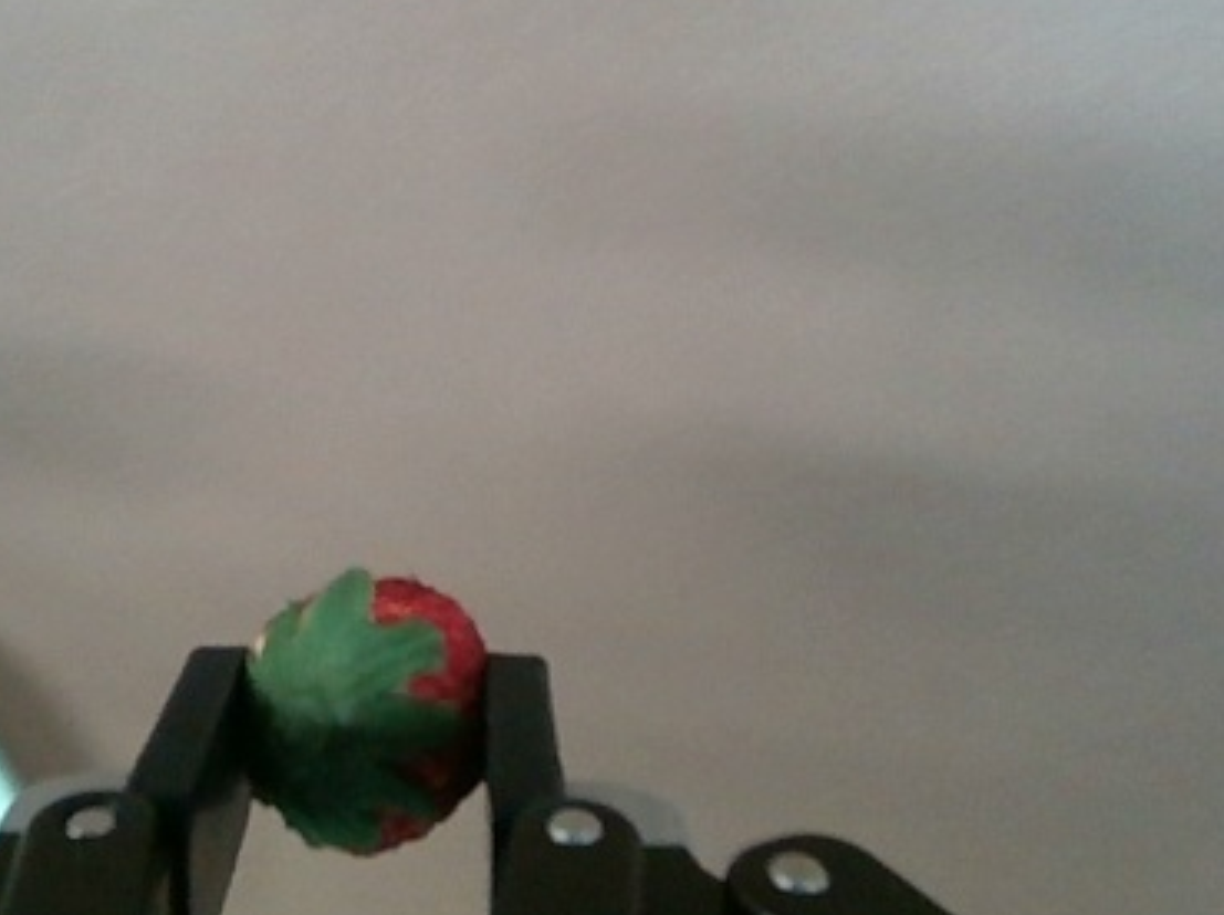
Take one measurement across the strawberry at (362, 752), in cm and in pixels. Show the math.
True size ≈ 3.3 cm
Opposite edges: (357, 853), (371, 575)
Size in pixels = √((371 − 357)² + (853 − 575)²) = 278 px
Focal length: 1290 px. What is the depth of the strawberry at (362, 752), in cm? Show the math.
Depth = focal length × true size / size in pixels = 1290 × 3.3 / 278 = 15.3 cm
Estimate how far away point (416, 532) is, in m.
0.312
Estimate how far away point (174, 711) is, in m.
0.144
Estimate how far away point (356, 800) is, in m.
0.148
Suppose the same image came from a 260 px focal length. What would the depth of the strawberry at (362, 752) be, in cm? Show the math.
Depth = focal length × true size / size in pixels = 260 × 3.3 / 278 = 3.1 cm
